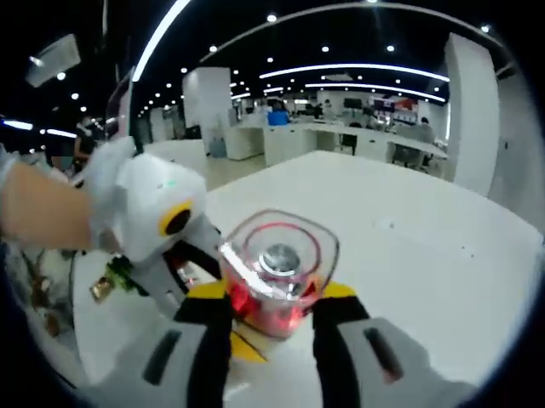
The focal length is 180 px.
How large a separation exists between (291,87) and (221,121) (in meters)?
2.48

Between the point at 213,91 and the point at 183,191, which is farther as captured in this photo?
the point at 213,91

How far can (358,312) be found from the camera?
2.49 inches

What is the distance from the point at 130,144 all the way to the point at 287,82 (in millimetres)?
5726

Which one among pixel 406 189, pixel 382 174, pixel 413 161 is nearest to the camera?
pixel 406 189

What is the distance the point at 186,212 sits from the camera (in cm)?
9.9

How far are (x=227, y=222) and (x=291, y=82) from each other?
556.2 centimetres

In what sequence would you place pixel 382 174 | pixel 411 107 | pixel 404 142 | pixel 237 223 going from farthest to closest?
pixel 411 107 > pixel 404 142 > pixel 382 174 > pixel 237 223

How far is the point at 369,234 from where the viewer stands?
12.00 inches

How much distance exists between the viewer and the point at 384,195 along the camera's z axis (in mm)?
437

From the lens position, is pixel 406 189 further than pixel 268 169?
No

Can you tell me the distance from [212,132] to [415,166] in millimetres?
4148

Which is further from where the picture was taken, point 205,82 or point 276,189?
point 205,82

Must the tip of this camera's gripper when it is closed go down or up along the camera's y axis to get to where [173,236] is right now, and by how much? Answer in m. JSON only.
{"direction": "up", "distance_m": 0.032}

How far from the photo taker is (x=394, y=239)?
280 millimetres

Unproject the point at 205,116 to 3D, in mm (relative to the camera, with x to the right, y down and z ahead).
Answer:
(-1531, -1967, 3528)

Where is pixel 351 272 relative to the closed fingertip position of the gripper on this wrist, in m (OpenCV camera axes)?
(0.106, 0.049, 0.105)

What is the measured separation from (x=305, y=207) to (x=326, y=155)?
0.55 meters

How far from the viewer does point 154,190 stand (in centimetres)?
8.1

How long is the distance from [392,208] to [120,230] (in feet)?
1.62

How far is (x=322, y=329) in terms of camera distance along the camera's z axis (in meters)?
0.06

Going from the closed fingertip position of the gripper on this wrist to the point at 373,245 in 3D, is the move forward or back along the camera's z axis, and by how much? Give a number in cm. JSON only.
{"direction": "forward", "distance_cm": 14.9}

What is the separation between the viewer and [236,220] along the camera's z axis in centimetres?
37.6

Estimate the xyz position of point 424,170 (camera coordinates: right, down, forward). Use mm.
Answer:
(2411, -517, 2033)

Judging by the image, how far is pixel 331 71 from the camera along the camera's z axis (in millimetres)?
3690

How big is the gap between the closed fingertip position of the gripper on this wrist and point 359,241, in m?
0.22

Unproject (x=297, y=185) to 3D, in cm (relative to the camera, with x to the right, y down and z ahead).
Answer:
(7.3, -5.1, 52.1)
